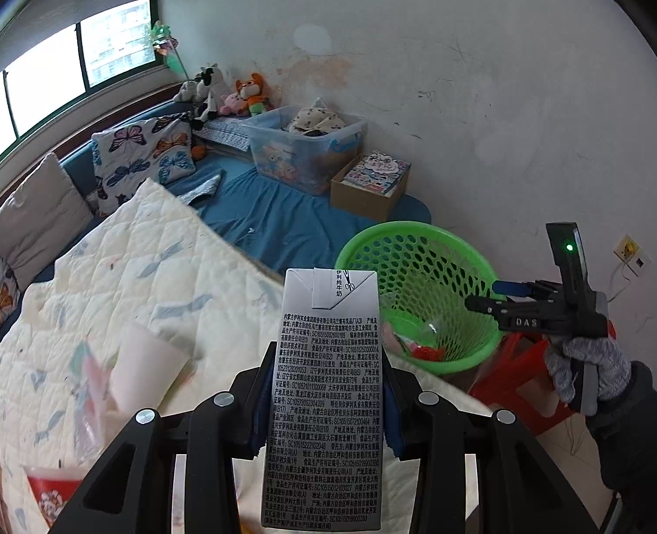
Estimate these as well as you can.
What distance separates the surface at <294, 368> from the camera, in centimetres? About 9.3 cm.
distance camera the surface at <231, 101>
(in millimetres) The depth is 1157 mm.
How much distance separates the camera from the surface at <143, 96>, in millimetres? Close to 1297 mm.
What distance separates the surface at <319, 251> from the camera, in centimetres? 79.0 cm.
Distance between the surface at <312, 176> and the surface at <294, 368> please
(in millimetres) The distance is about 914 mm.
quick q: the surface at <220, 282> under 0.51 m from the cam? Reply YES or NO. YES
